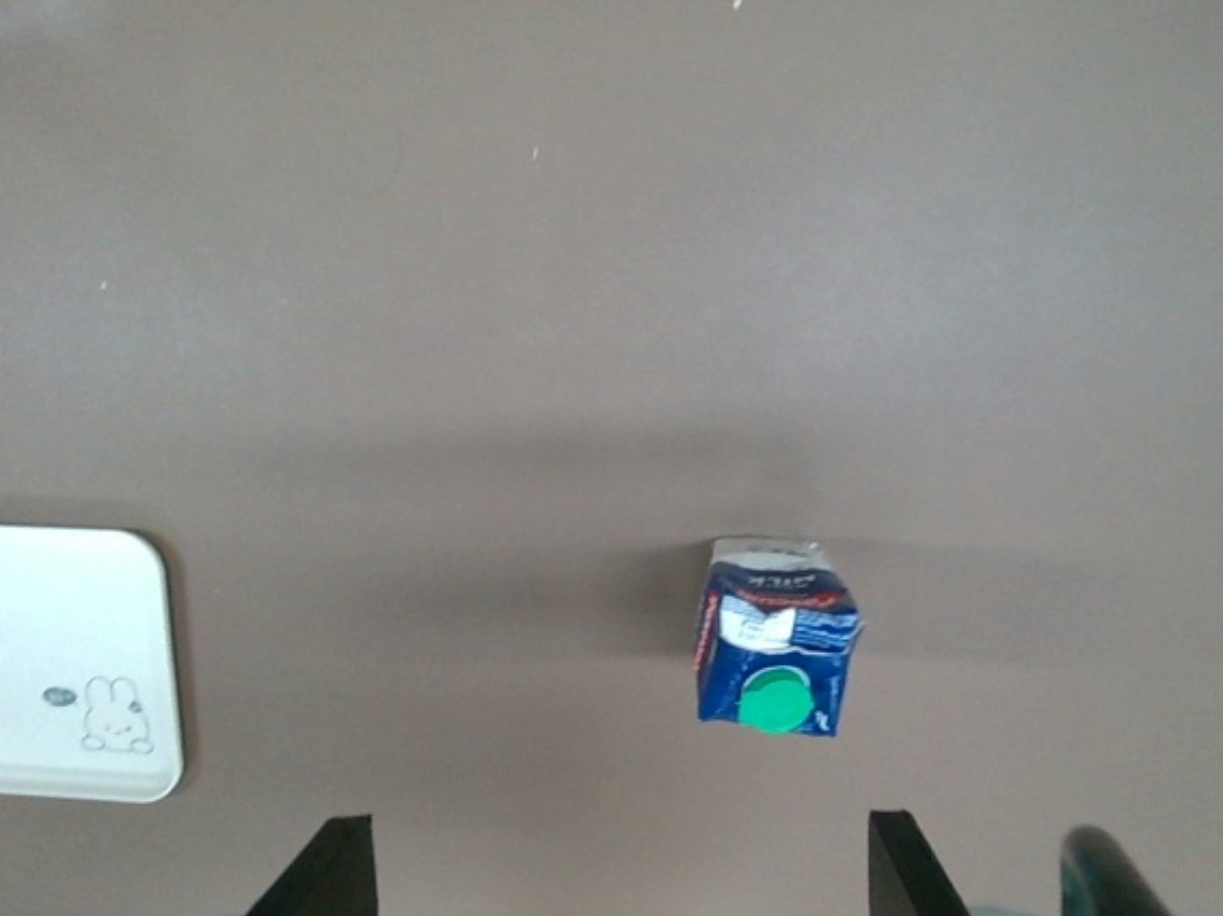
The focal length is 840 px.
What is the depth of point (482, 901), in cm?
65.7
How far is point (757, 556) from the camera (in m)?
0.530
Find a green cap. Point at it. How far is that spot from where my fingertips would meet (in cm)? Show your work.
Where the fingertips would meet: at (622, 826), depth: about 16.4 cm
Green cap: at (774, 701), depth: about 38.9 cm
Ahead = object depth - fingertip depth = 38.9 - 16.4 = 22.5 cm
Right of the fingertips: about 5.6 cm
Down from the fingertips: about 2.4 cm
Straight-line distance = sqrt(ahead^2 + right^2 + down^2) = sqrt(22.5^2 + 5.6^2 + 2.4^2) = 23.3 cm
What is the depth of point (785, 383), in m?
0.558
